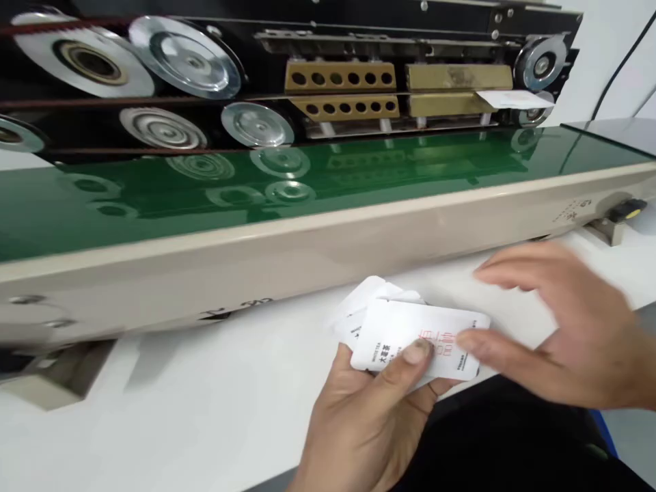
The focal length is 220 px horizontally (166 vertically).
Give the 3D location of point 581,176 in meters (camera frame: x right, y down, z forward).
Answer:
(0.197, -0.080, 0.111)

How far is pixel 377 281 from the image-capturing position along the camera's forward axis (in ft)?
0.524

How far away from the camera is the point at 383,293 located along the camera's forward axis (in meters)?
0.159

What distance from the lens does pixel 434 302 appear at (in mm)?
218

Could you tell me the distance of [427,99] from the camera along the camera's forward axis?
19.8cm

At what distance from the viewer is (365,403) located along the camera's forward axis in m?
0.126

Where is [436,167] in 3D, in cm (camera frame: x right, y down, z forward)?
(12.8, -13.8, 26.1)

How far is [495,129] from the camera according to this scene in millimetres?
215

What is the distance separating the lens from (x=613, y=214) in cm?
12.7

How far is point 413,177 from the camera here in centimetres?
27.4

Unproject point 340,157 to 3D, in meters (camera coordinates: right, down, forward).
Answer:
(0.013, -0.130, 0.266)

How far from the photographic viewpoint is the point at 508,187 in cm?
12.5

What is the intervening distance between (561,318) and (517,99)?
251 mm

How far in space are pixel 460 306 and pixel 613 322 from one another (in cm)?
16.5
